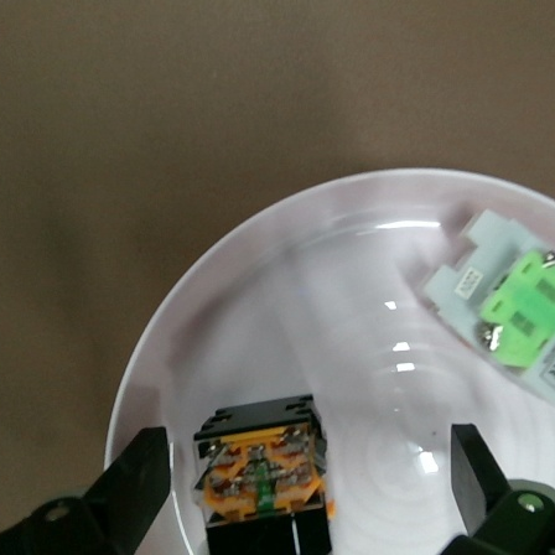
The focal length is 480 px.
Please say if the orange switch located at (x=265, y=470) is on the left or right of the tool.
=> Going by the photo, left.
